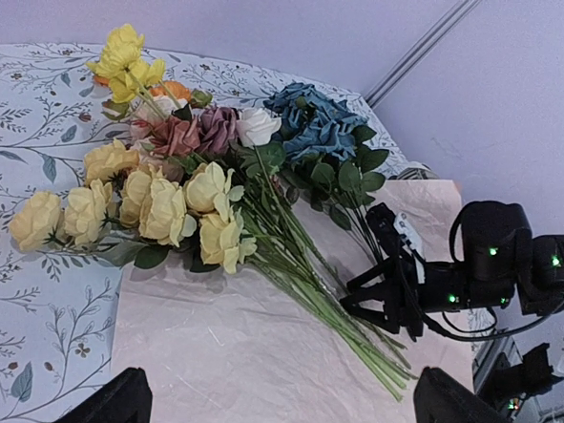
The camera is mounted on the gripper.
Which is in closer range of the fingertips, the yellow bloom @ column 107, row 159 or the paper @ column 251, row 379? Answer: paper
How far are you from the yellow flower @ column 31, row 226? Measure from the fingertips. (in m) Number only. Answer: 0.23
